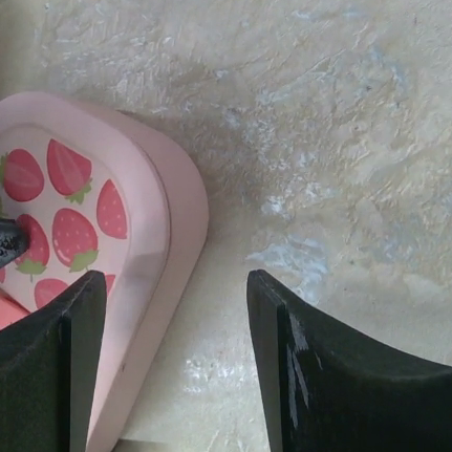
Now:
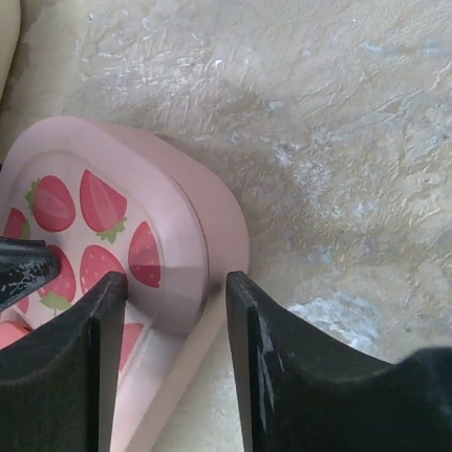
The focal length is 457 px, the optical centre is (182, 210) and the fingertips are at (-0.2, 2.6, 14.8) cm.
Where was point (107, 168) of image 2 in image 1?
[72, 135]
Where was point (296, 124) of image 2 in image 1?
[241, 89]
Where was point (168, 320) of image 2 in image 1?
[137, 269]
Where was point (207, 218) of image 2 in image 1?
[168, 177]
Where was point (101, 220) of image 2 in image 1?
[68, 184]
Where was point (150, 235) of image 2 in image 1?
[115, 191]
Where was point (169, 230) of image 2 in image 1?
[132, 186]
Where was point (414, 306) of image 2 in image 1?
[355, 241]
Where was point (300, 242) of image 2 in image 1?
[253, 196]
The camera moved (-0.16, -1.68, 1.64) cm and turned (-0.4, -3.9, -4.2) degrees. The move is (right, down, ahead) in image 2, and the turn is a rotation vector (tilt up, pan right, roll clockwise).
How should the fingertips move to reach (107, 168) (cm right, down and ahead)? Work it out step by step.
In image 1: (72, 135)
Lens distortion: small
With the camera's turn undone = (72, 135) rotated by (0.4, 3.9, 4.2) degrees = (110, 126)
Disparity in y = 126 - 168 = -42 px
Pixels from centre = 126 - 210 = -84 px
Depth = (focal length * move down - pixels from centre * move ahead) / disparity = (457 * (-1.68) - (-84) * 1.64) / (-42) = (-767.76 - (-137.76)) / (-42) = -630 / (-42) = 15.0 cm
Right of the camera = (x - centre x) * depth / focal length = (107 - 182) * 15.0 / 457 = -2.5 cm
Down from the camera = (y - centre y) * depth / focal length = (168 - 210) * 15.0 / 457 = -1.4 cm
From the fingertips = (right, down, depth) - fingertips = (-2.5, -1.4, 15.0) - (-0.2, 2.6, 14.8) = (-2.3, -4.0, 0.2) cm
Is that point where the fingertips would close? no
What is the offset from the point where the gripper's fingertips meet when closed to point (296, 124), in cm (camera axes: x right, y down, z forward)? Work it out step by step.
In image 1: (241, 89)
Lens distortion: small
With the camera's turn undone = (241, 89) rotated by (0.4, 3.9, 4.2) degrees = (282, 90)
Disparity in y = 90 - 124 = -34 px
Pixels from centre = 90 - 210 = -120 px
Depth = (focal length * move down - pixels from centre * move ahead) / disparity = (457 * (-1.68) - (-120) * 1.64) / (-34) = (-767.76 - (-196.8)) / (-34) = -570.96 / (-34) = 16.8 cm
Right of the camera = (x - centre x) * depth / focal length = (296 - 182) * 16.8 / 457 = 4.2 cm
Down from the camera = (y - centre y) * depth / focal length = (124 - 210) * 16.8 / 457 = -3.2 cm
From the fingertips = (right, down, depth) - fingertips = (4.2, -3.2, 16.8) - (-0.2, 2.6, 14.8) = (4.4, -5.8, 2.0) cm
Is that point where the fingertips would close? no
